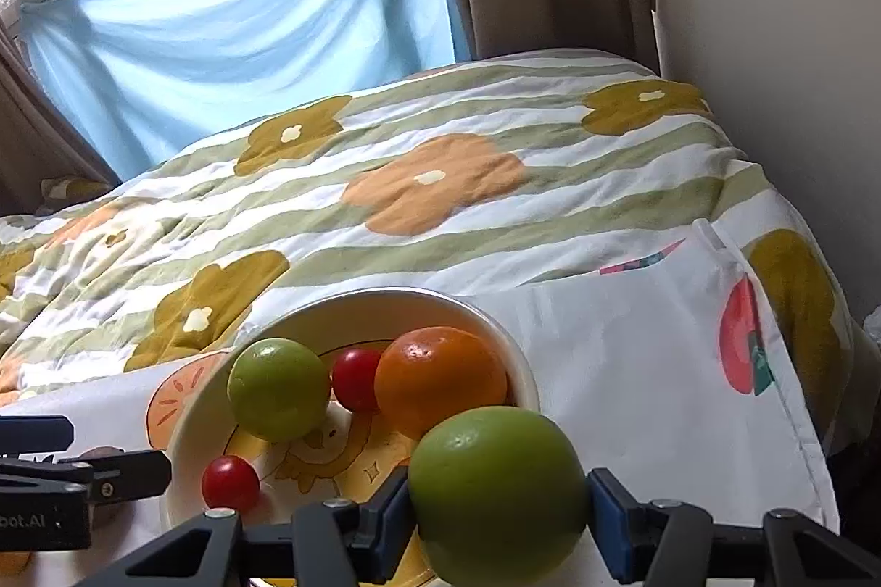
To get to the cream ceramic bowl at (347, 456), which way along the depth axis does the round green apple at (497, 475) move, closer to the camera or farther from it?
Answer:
farther
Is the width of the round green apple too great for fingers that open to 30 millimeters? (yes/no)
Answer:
Yes.
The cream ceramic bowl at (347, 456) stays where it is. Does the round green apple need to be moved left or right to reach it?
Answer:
left
